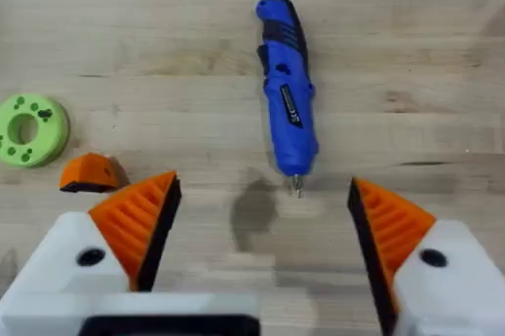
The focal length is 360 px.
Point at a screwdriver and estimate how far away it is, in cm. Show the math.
Pixel: (285, 77)
Edges: (266, 99), (314, 93)
Size in the image = √((314 − 266)² + (99 − 93)²) = 48 px
Actual size ≈ 5.4 cm
Depth = focal length × actual size ÷ size in the image = 360 × 5.4 ÷ 48 = 40.5 cm
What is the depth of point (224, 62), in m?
0.438
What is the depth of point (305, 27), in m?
0.437
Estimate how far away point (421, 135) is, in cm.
41.0
